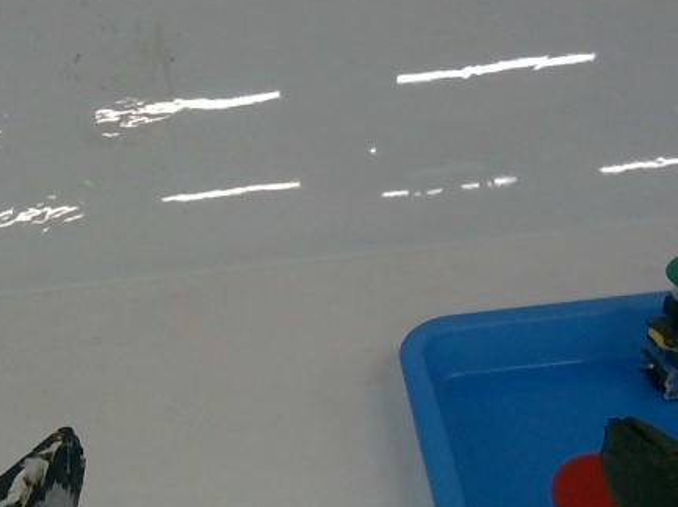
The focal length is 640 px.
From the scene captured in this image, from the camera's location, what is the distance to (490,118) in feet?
1.722

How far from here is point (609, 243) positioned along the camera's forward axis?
1.681 ft

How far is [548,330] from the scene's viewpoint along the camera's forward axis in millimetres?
380

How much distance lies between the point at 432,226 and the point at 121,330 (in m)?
0.264

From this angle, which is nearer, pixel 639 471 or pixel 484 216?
pixel 639 471

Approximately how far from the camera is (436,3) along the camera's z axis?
509 millimetres

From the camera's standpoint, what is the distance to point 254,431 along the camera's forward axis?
14.24 inches

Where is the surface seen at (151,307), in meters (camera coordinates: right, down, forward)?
(-0.148, 0.043, 0.486)

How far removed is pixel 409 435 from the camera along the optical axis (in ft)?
1.148

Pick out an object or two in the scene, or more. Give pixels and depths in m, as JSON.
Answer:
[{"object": "red button", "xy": [592, 503], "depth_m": 0.216}]

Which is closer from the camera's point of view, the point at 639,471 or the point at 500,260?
the point at 639,471

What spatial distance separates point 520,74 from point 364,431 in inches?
12.62

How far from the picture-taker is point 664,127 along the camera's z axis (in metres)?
0.531

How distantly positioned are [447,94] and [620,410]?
282 mm

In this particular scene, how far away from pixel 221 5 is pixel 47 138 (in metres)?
0.179

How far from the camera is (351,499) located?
1.035 ft

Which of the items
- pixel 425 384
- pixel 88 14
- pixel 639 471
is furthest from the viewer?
pixel 88 14

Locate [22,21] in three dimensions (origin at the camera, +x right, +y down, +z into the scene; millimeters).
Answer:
(-252, -186, 498)
